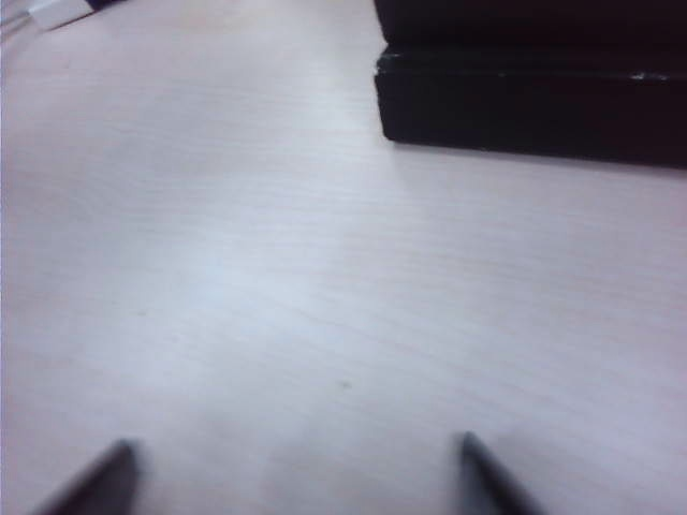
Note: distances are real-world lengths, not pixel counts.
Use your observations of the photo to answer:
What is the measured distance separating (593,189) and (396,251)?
57 mm

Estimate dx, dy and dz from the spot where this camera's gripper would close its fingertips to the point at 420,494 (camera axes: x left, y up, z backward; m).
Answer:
(-0.024, -0.013, -0.007)

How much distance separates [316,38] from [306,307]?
141 mm

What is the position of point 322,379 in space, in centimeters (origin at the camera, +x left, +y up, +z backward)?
(0.7, -3.1, -12.4)

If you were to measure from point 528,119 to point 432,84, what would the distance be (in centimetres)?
2.9

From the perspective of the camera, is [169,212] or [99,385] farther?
[169,212]

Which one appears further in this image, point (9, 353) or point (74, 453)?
point (9, 353)

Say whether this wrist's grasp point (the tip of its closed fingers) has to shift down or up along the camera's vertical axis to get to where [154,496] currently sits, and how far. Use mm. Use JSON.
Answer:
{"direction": "down", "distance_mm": 20}

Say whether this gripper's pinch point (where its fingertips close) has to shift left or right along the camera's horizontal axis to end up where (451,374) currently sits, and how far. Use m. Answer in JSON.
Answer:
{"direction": "right", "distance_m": 0.033}

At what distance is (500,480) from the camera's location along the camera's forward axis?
0.084 meters

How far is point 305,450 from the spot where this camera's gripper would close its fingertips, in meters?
0.020

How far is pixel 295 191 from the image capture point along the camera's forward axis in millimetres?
167

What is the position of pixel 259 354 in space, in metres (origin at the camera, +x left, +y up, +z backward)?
(0.025, -0.027, -0.133)

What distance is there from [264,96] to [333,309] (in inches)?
4.45

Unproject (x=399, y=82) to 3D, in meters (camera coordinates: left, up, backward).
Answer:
(-0.015, 0.053, -0.148)

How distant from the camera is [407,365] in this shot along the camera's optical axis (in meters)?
0.120

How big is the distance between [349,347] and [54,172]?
16.6 cm

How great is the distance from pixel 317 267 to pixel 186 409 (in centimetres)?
5.2

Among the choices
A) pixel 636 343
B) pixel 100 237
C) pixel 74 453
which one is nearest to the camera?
pixel 636 343

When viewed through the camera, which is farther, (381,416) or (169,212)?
(169,212)

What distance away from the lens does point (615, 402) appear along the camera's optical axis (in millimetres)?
103

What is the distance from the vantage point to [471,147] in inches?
6.10

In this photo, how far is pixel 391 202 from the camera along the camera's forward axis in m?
0.153

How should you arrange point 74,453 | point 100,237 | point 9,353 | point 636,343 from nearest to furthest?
point 636,343 → point 74,453 → point 9,353 → point 100,237

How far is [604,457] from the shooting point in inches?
3.86

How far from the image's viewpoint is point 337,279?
14.1 centimetres

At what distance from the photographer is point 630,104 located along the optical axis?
0.124 metres
